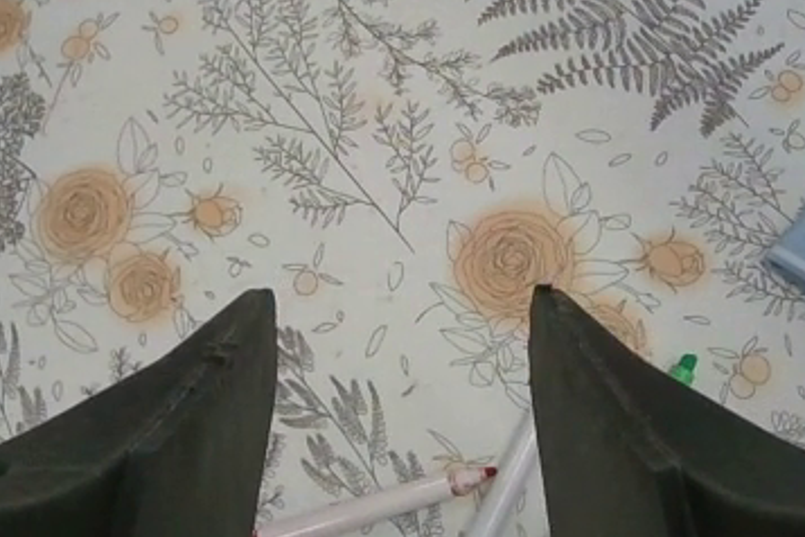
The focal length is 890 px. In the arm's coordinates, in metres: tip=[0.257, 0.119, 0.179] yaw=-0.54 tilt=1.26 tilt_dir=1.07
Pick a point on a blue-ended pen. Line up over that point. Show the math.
Blue-ended pen: pixel (517, 463)
Going straight down, the gripper lands at: (469, 433)
Offset right in the picture ≈ 0.016 m
Offset up in the picture ≈ -0.010 m
Picture right, in the arm's axes = (cos(yaw), sin(yaw)) = (cos(-0.54), sin(-0.54)) = (0.858, -0.514)
Picture up, in the arm's axes = (-sin(yaw), cos(yaw)) = (0.514, 0.858)
Move = offset right * picture right + offset up * picture up = 0.016 * (0.858, -0.514) + (-0.010) * (0.514, 0.858) = (0.009, -0.017) m
Goal = tip + move = (0.257, 0.119) + (0.009, -0.017) = (0.266, 0.102) m
Distance to move = sqrt(0.009^2 + (-0.017)^2) = 0.019 m
Lined up already (within 0.02 m)? 0.019 < 0.02, so yes
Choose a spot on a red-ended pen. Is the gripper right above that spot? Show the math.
Red-ended pen: pixel (303, 531)
Going straight down, the gripper lands at: (469, 433)
Offset right in the picture ≈ -0.055 m
Offset up in the picture ≈ -0.032 m
Picture right, in the arm's axes = (cos(yaw), sin(yaw)) = (cos(-0.54), sin(-0.54)) = (0.858, -0.514)
Picture up, in the arm's axes = (-sin(yaw), cos(yaw)) = (0.514, 0.858)
Move = offset right * picture right + offset up * picture up = -0.055 * (0.858, -0.514) + (-0.032) * (0.514, 0.858) = (-0.064, 0.001) m
Goal = tip + move = (0.257, 0.119) + (-0.064, 0.001) = (0.193, 0.120) m
Distance to move = sqrt((-0.064)^2 + 0.001^2) = 0.064 m
Lined up (within 0.02 m)? 0.064 >= 0.02, so no
